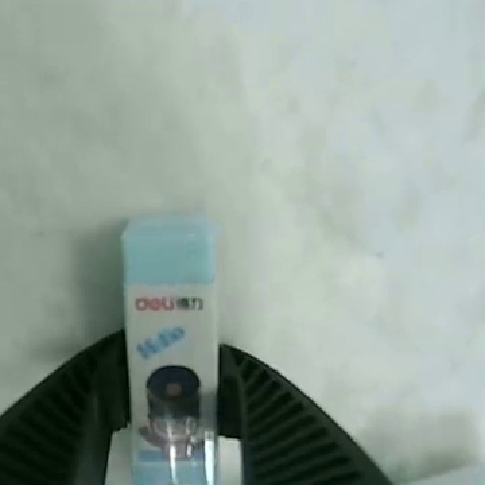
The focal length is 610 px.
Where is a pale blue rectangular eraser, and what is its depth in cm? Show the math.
Position in the image: (170, 249)
Edges: (123, 249), (214, 249)
Apparent size = 214 - 123 = 91 px
True size ≈ 1.6 cm
Depth = focal length * true size / apparent size = 610 * 1.6 / 91 = 10.7 cm
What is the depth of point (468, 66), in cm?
11.4
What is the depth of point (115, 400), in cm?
11.4
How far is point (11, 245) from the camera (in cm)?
12.1
